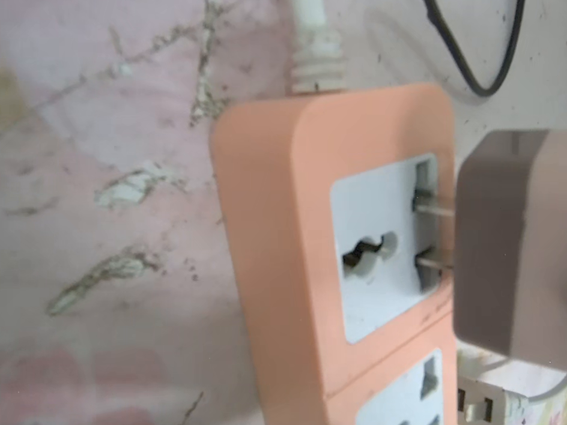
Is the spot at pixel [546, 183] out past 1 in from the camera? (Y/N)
Y
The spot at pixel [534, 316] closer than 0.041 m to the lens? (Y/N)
N
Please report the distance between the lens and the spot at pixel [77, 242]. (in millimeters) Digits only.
83
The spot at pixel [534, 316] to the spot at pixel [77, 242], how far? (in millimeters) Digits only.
88
